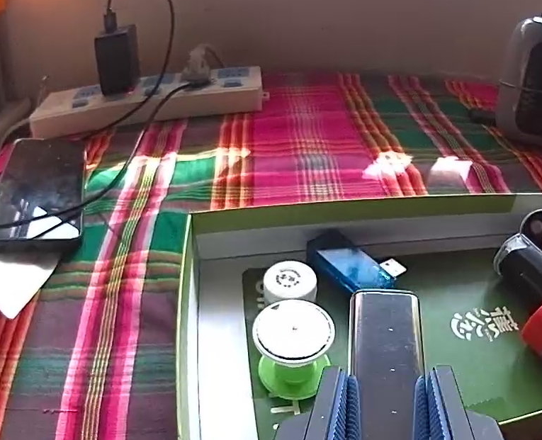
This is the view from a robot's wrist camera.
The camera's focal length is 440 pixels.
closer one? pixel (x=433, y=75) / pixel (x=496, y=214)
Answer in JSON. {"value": "pixel (x=496, y=214)"}
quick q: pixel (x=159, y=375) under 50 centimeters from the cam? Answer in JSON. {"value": true}
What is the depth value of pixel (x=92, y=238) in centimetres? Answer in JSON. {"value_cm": 28.8}
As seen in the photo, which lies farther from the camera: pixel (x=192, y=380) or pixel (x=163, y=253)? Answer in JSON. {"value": "pixel (x=163, y=253)"}
